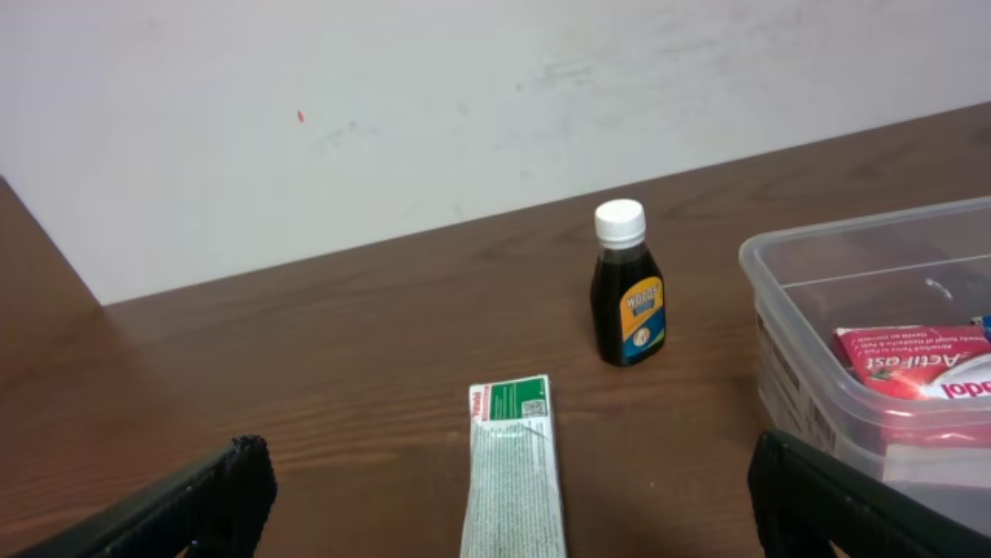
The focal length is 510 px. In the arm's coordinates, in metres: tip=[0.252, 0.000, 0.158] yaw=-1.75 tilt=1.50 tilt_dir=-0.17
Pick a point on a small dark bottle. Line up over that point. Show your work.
Small dark bottle: pixel (627, 279)
Where the gripper would land: below the picture
Gap right in the picture ≈ 0.063 m
Gap up in the picture ≈ 0.207 m
Picture right, in the arm's axes = (cos(yaw), sin(yaw)) = (cos(-1.75), sin(-1.75)) = (-0.178, -0.984)
Picture up, in the arm's axes = (-sin(yaw), cos(yaw)) = (0.984, -0.178)
Move = gap right * picture right + gap up * picture up = 0.063 * (-0.178, -0.984) + 0.207 * (0.984, -0.178) = (0.192, -0.099) m
New position = tip + move = (0.252, 0.000) + (0.192, -0.099) = (0.444, -0.099) m
Distance to move = sqrt(0.192^2 + (-0.099)^2) = 0.216 m
Lined up before moving (within 0.02 m)? 0.216 >= 0.02, so no
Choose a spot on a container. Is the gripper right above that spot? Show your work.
Container: pixel (892, 268)
Where the gripper would land: below the picture
Gap right in the picture ≈ 0.200 m
Gap up in the picture ≈ 0.172 m
Picture right, in the arm's axes = (cos(yaw), sin(yaw)) = (cos(-1.75), sin(-1.75)) = (-0.178, -0.984)
Picture up, in the arm's axes = (-sin(yaw), cos(yaw)) = (0.984, -0.178)
Move = gap right * picture right + gap up * picture up = 0.200 * (-0.178, -0.984) + 0.172 * (0.984, -0.178) = (0.134, -0.227) m
New position = tip + move = (0.252, 0.000) + (0.134, -0.227) = (0.386, -0.227) m
Distance to move = sqrt(0.134^2 + (-0.227)^2) = 0.264 m
Lined up (within 0.02 m)? 0.264 >= 0.02, so no
